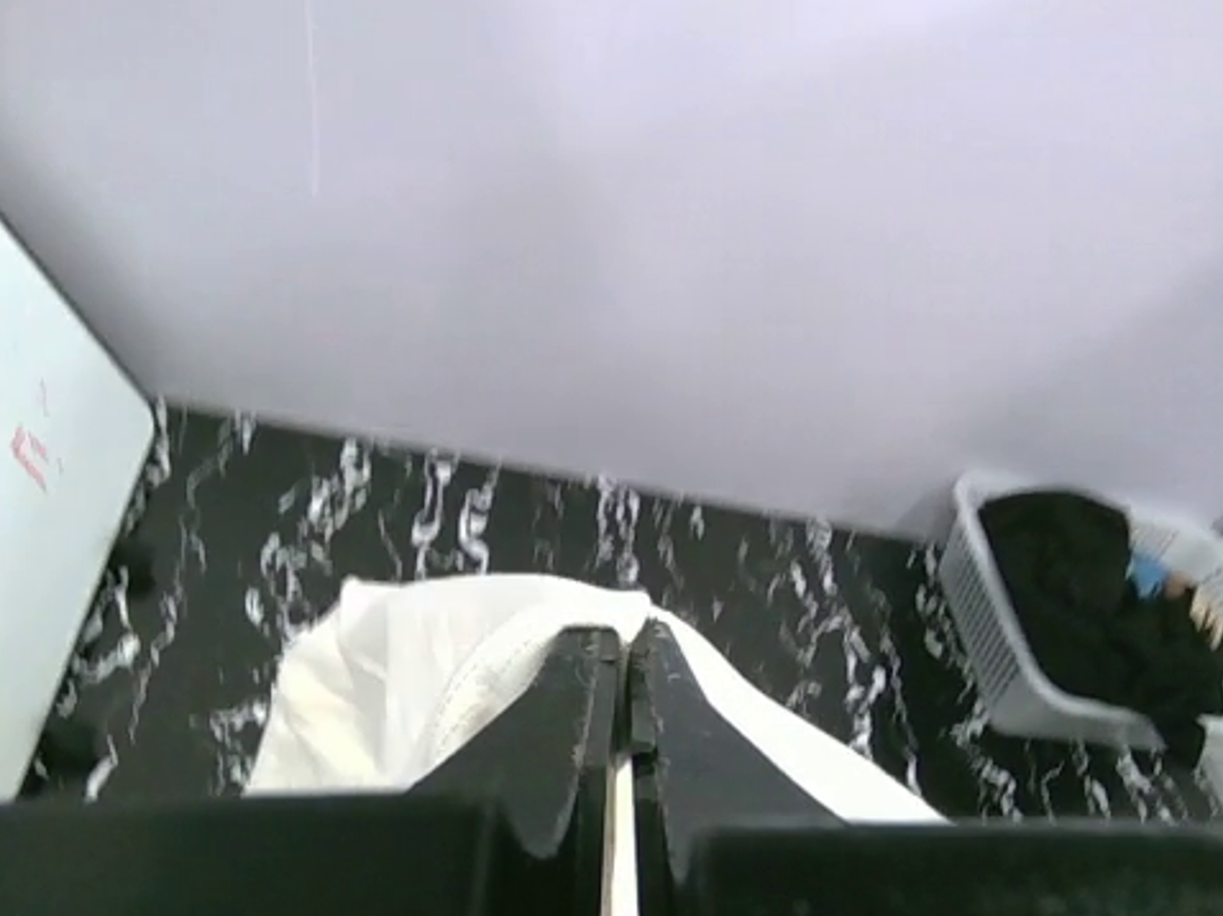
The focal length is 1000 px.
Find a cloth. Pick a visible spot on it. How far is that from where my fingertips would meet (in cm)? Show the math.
Where the fingertips would meet: at (630, 627), depth ~ 14.9 cm
Cloth: at (1080, 635), depth ~ 81.0 cm
Ahead = object depth - fingertip depth = 81.0 - 14.9 = 66.1 cm
Right of the fingertips ~ 35.9 cm
Down from the fingertips ~ 9.3 cm
Total distance = sqrt(ahead**2 + right**2 + down**2) = sqrt(66.1**2 + 35.9**2 + 9.3**2) = 75.8 cm
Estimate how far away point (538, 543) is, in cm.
86.4
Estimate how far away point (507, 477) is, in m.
0.906
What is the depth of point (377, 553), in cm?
79.9
